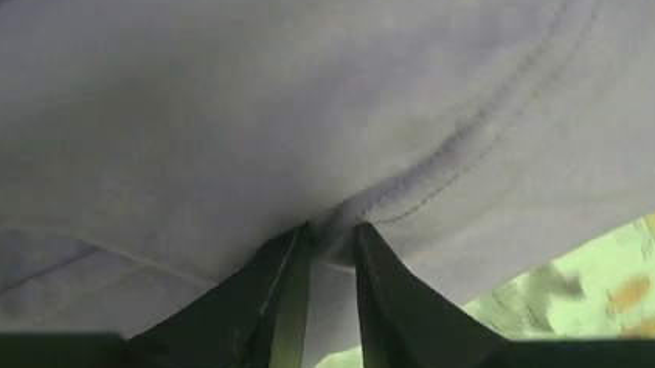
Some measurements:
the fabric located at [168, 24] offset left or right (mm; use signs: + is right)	-27
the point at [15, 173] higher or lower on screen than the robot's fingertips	higher
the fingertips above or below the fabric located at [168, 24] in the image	below
